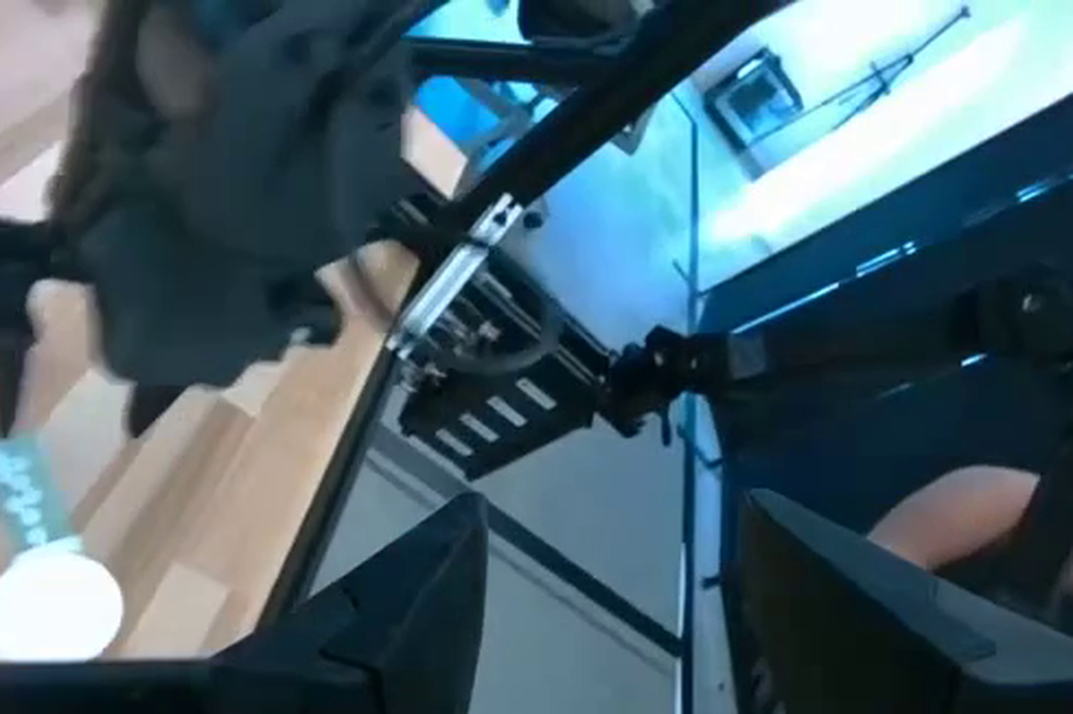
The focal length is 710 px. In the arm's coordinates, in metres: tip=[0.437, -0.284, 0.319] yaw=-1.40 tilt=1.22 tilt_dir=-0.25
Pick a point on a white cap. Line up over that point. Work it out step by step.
White cap: at (51, 603)
Going straight down, the gripper lands: below the picture
Error right in the picture ≈ -0.017 m
Error up in the picture ≈ 0.053 m
Picture right, in the arm's axes = (cos(yaw), sin(yaw)) = (cos(-1.40), sin(-1.40)) = (0.170, -0.985)
Picture up, in the arm's axes = (-sin(yaw), cos(yaw)) = (0.985, 0.170)
Move = error right × picture right + error up × picture up = -0.017 × (0.170, -0.985) + 0.053 × (0.985, 0.170) = (0.049, 0.026) m
Target = tip + move = (0.437, -0.284) + (0.049, 0.026) = (0.486, -0.258) m
Length of the move = √(0.049² + 0.026²) = 0.055 m
Already lined up (within 0.02 m)? 0.055 ≥ 0.02, so no
